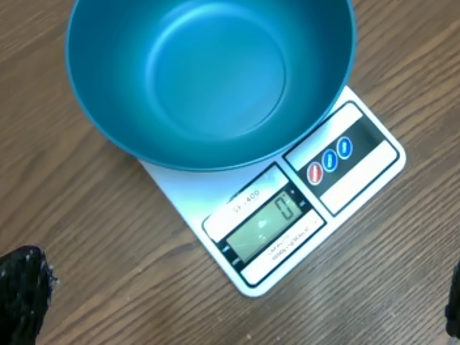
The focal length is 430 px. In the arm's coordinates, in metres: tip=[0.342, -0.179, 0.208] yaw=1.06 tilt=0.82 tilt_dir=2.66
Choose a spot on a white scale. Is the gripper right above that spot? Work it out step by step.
White scale: pixel (340, 165)
Where the gripper would land: (263, 278)
Offset right in the picture ≈ 0.054 m
Offset up in the picture ≈ 0.076 m
Picture right, in the arm's axes = (cos(yaw), sin(yaw)) = (cos(1.06), sin(1.06)) = (0.489, 0.872)
Picture up, in the arm's axes = (-sin(yaw), cos(yaw)) = (-0.872, 0.489)
Move = offset right * picture right + offset up * picture up = 0.054 * (0.489, 0.872) + 0.076 * (-0.872, 0.489) = (-0.040, 0.084) m
New position = tip + move = (0.342, -0.179) + (-0.040, 0.084) = (0.302, -0.095) m
Distance to move = sqrt((-0.040)^2 + 0.084^2) = 0.093 m
Lined up (within 0.02 m)? 0.093 >= 0.02, so no
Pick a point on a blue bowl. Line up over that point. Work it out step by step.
Blue bowl: pixel (209, 42)
Where the gripper would land: (263, 278)
Offset right in the picture ≈ -0.040 m
Offset up in the picture ≈ 0.161 m
Picture right, in the arm's axes = (cos(yaw), sin(yaw)) = (cos(1.06), sin(1.06)) = (0.489, 0.872)
Picture up, in the arm's axes = (-sin(yaw), cos(yaw)) = (-0.872, 0.489)
Move = offset right * picture right + offset up * picture up = -0.040 * (0.489, 0.872) + 0.161 * (-0.872, 0.489) = (-0.160, 0.044) m
New position = tip + move = (0.342, -0.179) + (-0.160, 0.044) = (0.182, -0.135) m
Distance to move = sqrt((-0.160)^2 + 0.044^2) = 0.166 m
Lined up to begin with (within 0.02 m)? 0.166 >= 0.02, so no
